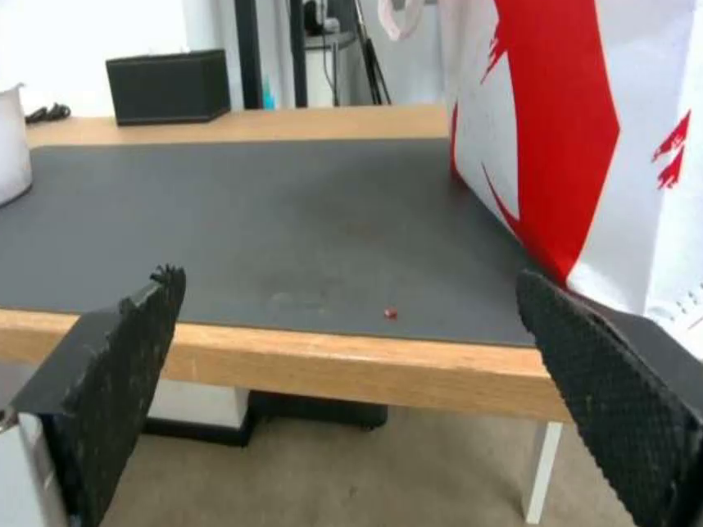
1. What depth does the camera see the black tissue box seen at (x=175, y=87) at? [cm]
Around 76.8 centimetres.
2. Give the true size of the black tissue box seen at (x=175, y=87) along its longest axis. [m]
Around 0.228 metres.
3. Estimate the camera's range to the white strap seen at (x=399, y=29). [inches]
Around 11.0 inches.
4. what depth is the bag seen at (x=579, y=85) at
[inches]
Around 7.7 inches.
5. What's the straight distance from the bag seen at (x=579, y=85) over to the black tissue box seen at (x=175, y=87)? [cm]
Around 73.3 centimetres.
